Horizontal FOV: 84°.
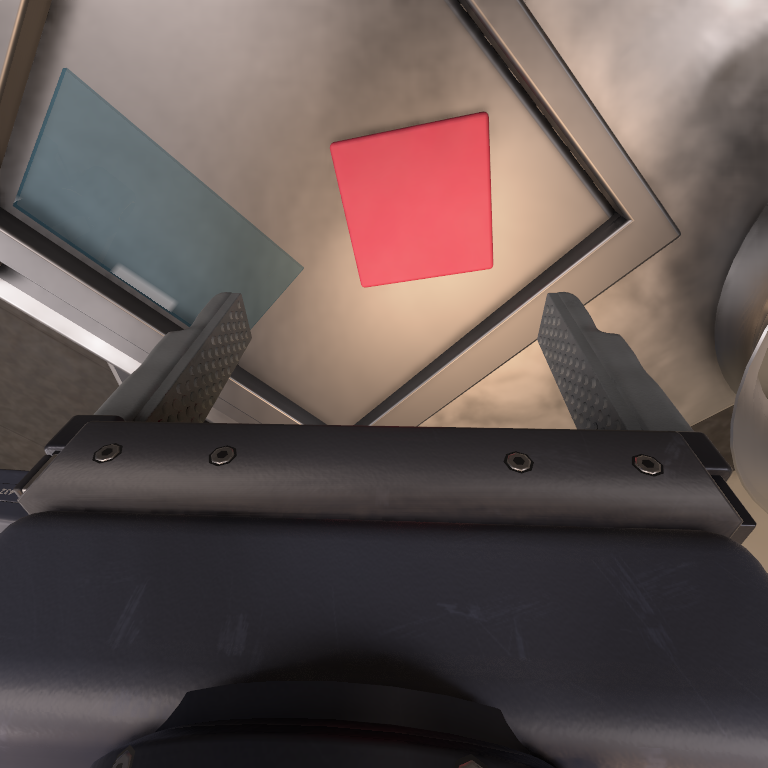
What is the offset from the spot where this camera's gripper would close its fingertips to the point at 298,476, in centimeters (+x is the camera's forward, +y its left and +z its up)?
(-9.2, 1.7, -4.1)

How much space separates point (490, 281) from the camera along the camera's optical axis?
1.075 feet

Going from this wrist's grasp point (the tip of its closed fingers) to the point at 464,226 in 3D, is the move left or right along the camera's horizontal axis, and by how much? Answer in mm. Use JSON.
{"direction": "right", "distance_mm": 53}

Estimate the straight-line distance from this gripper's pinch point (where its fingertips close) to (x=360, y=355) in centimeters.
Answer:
21.5

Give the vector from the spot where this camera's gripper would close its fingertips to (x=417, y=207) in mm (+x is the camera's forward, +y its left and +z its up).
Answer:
(128, -20, 94)

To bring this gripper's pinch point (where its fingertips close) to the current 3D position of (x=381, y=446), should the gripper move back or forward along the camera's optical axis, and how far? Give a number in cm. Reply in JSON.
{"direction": "back", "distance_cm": 8.7}

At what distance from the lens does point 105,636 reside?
0.050 meters

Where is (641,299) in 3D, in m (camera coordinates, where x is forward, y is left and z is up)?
(0.347, -0.209, 0.069)

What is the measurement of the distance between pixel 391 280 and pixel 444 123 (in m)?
0.107

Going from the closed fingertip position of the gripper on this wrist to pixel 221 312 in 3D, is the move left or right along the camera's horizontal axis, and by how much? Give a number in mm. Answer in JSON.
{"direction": "left", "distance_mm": 58}

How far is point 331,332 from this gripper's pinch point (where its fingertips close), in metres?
0.207

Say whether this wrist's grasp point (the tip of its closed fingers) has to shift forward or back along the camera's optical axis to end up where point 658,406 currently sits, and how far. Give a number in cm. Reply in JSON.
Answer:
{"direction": "back", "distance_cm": 6.1}

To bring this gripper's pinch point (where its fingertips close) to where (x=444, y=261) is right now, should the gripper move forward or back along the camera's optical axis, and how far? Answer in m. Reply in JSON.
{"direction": "forward", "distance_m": 0.150}

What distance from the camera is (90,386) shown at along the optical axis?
156.7 centimetres

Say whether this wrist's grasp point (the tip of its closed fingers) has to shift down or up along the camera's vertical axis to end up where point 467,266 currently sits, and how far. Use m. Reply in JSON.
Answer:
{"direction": "up", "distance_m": 0.060}

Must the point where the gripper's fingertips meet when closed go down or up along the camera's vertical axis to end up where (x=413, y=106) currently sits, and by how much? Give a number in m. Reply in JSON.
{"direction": "up", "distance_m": 0.144}

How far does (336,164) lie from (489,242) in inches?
4.57

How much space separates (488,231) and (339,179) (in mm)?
107

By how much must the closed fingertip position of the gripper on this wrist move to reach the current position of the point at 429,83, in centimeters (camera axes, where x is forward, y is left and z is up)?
(9.3, -2.4, 15.3)

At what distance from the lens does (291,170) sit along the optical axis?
0.288m
